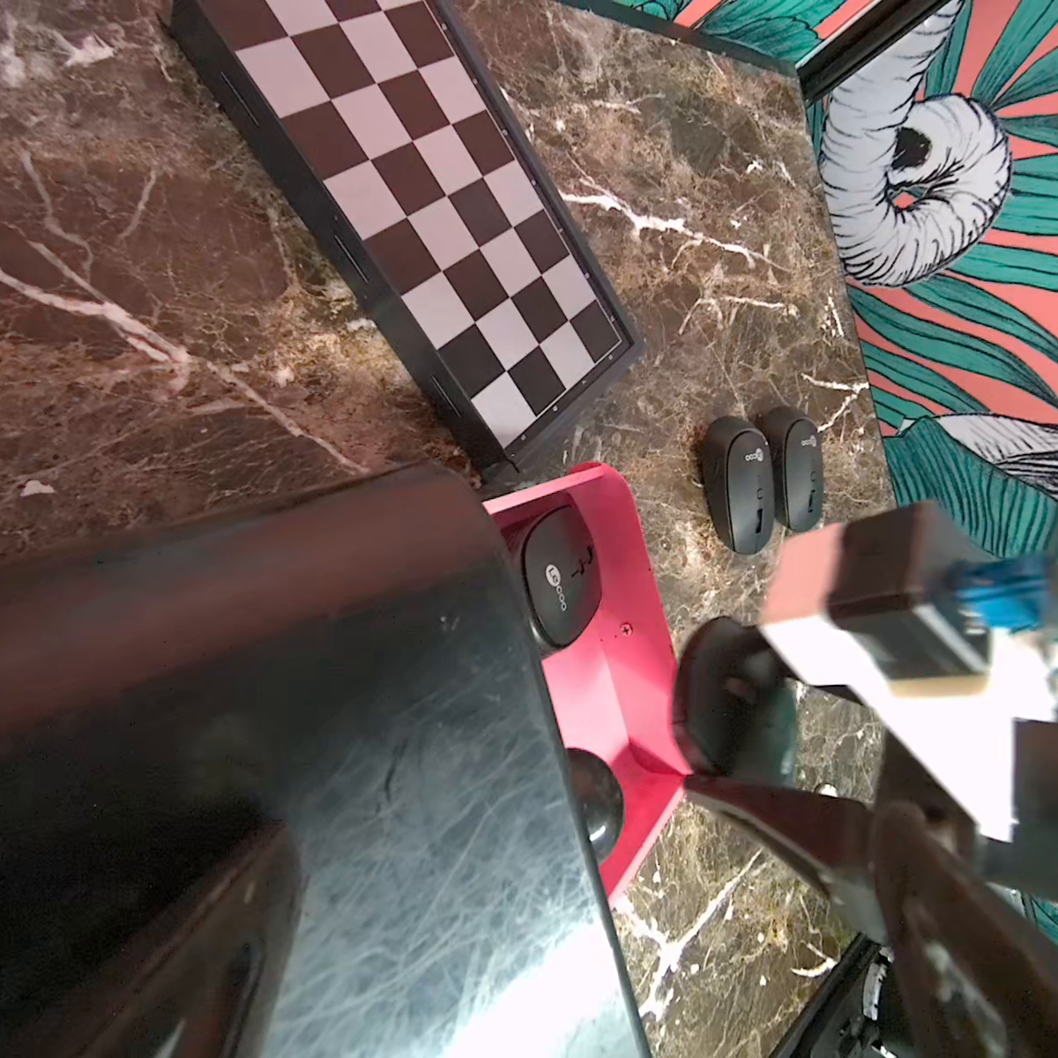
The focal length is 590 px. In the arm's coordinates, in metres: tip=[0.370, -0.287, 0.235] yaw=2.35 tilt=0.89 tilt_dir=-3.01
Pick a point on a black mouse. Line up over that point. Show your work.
Black mouse: at (736, 450)
Going straight down, the gripper lands at: (491, 806)
Offset right in the picture: about 0.271 m
Offset up in the picture: about 0.156 m
Picture right, in the arm's axes = (cos(yaw), sin(yaw)) = (cos(2.35), sin(2.35)) = (-0.703, 0.711)
Picture up, in the arm's axes = (-sin(yaw), cos(yaw)) = (-0.711, -0.703)
Move = offset right * picture right + offset up * picture up = 0.271 * (-0.703, 0.711) + 0.156 * (-0.711, -0.703) = (-0.301, 0.083) m
Target = tip + move = (0.370, -0.287) + (-0.301, 0.083) = (0.069, -0.204) m
Distance to move = sqrt((-0.301)^2 + 0.083^2) = 0.312 m
Lined up before moving (within 0.02 m)? 0.312 >= 0.02, so no
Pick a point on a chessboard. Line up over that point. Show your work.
Chessboard: at (361, 97)
Going straight down, the gripper lands at: (491, 806)
Offset right in the picture: about -0.002 m
Offset up in the picture: about 0.267 m
Picture right, in the arm's axes = (cos(yaw), sin(yaw)) = (cos(2.35), sin(2.35)) = (-0.703, 0.711)
Picture up, in the arm's axes = (-sin(yaw), cos(yaw)) = (-0.711, -0.703)
Move = offset right * picture right + offset up * picture up = -0.002 * (-0.703, 0.711) + 0.267 * (-0.711, -0.703) = (-0.188, -0.189) m
Target = tip + move = (0.370, -0.287) + (-0.188, -0.189) = (0.182, -0.476) m
Distance to move = sqrt((-0.188)^2 + (-0.189)^2) = 0.267 m
Lined up before moving (within 0.02 m)? 0.267 >= 0.02, so no
